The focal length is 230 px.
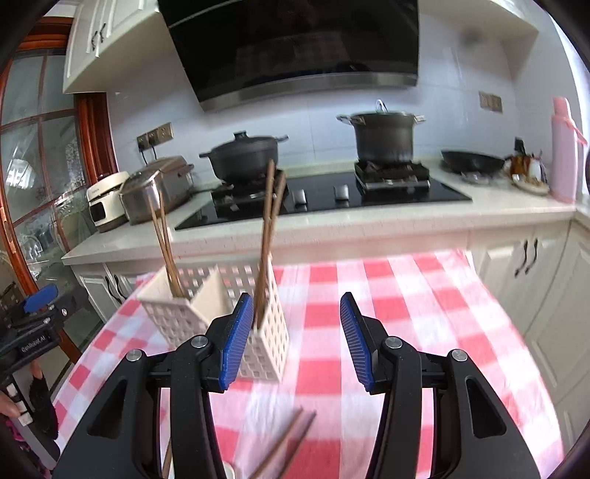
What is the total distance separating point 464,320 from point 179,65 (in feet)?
4.616

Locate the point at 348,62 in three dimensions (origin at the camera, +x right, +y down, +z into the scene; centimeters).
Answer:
(19.5, -68.1, 63.6)

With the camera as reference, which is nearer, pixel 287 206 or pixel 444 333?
pixel 444 333

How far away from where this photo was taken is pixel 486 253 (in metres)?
0.458

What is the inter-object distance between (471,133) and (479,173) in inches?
15.45

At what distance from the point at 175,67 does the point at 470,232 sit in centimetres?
138.1

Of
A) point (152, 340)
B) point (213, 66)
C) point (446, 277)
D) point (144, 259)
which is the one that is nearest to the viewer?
point (152, 340)

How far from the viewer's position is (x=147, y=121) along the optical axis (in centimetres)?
90.5

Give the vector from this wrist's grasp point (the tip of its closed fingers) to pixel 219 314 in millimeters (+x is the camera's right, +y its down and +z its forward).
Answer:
(-94, 49, 125)

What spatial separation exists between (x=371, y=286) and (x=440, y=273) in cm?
15.1

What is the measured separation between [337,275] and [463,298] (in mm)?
253

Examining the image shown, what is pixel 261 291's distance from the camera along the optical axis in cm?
23.9

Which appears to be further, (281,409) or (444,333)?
(444,333)

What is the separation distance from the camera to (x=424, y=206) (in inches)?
17.98

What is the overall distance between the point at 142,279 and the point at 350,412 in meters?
0.634

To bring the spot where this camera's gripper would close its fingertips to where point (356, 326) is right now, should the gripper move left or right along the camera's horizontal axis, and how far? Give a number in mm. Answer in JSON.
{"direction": "right", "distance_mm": 25}

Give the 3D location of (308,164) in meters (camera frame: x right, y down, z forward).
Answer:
(0.053, -0.356, 0.975)

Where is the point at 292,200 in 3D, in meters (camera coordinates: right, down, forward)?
(-0.009, -0.114, 0.604)

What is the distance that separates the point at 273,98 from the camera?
2.777ft

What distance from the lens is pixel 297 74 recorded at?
694mm

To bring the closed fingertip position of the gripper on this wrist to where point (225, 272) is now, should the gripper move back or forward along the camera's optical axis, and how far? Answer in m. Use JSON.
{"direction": "forward", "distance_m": 0.142}

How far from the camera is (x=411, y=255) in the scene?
1.515 ft

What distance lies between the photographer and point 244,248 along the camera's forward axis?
48.4 cm

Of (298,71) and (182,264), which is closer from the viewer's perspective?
(182,264)

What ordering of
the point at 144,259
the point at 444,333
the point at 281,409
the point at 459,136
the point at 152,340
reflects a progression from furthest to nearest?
the point at 459,136 → the point at 144,259 → the point at 152,340 → the point at 444,333 → the point at 281,409

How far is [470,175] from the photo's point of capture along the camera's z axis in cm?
59.7

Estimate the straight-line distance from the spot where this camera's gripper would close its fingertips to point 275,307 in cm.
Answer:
13.6
